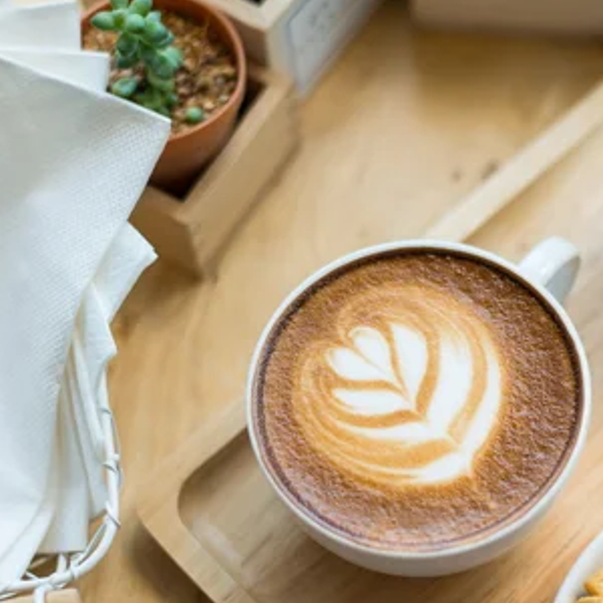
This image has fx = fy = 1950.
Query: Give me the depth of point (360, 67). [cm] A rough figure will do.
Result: 73cm
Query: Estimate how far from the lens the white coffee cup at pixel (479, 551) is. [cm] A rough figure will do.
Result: 59cm
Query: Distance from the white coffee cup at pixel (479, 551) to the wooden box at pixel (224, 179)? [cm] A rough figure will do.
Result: 17cm
